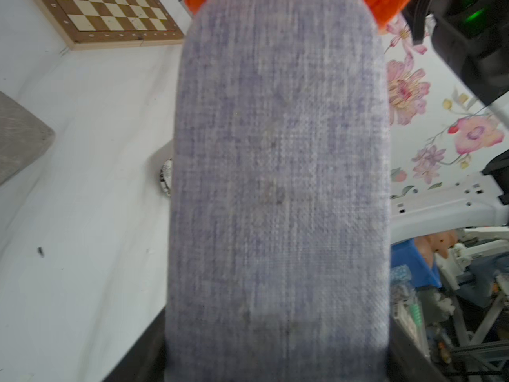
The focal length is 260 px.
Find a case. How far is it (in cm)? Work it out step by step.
Location: (280, 173)
Endpoints: (172, 185), (389, 187)
Size in pixels = √((389 - 172)² + (187 - 185)²) = 217 px
Actual size ≈ 5.8 cm
Distance from the camera = focal length × actual size / size in pixels = 260 × 5.8 / 217 = 6.9 cm
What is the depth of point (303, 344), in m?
0.068
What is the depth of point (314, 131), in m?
0.068
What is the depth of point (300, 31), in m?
0.069
